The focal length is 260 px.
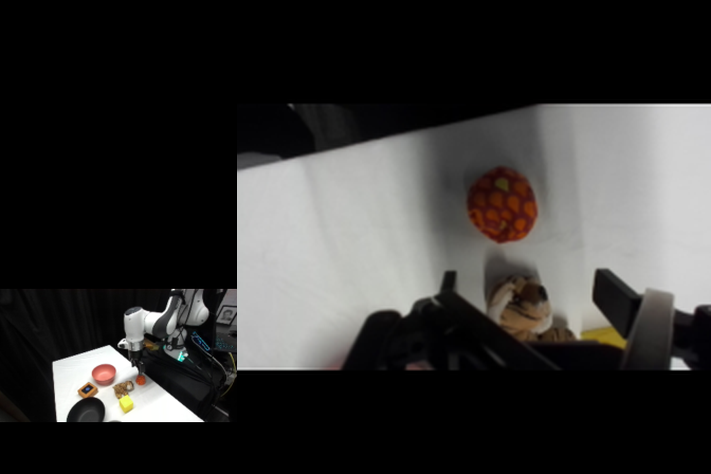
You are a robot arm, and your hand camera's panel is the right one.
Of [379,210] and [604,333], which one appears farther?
[604,333]

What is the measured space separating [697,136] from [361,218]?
1.126ft

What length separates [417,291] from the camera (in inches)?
10.74

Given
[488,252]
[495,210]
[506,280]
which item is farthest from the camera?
[488,252]

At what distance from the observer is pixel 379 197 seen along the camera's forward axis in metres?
0.25

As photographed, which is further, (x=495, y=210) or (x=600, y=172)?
(x=600, y=172)

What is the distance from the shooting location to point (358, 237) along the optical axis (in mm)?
260

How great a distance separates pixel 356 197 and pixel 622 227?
0.895ft

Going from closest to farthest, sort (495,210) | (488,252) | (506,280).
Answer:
(495,210) < (506,280) < (488,252)

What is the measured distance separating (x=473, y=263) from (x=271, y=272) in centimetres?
20.8

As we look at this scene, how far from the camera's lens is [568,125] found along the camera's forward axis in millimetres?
247

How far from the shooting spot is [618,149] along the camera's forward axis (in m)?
0.25

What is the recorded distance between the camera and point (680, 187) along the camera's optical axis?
0.854ft

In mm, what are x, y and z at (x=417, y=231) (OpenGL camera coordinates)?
(-58, 9, -261)

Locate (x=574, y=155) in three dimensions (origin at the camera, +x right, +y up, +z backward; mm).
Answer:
(98, 84, -252)

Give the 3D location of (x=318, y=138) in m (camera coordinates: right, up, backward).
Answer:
(-0.655, 0.427, -1.072)

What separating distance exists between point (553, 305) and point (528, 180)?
138mm

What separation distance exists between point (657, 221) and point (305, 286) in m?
0.37

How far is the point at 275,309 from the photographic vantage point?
10.70 inches

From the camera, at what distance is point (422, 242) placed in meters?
0.26

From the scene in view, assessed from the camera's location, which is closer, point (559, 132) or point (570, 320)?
point (559, 132)

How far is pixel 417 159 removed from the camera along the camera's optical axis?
24.8 cm

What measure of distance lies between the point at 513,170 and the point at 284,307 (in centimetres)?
27.6
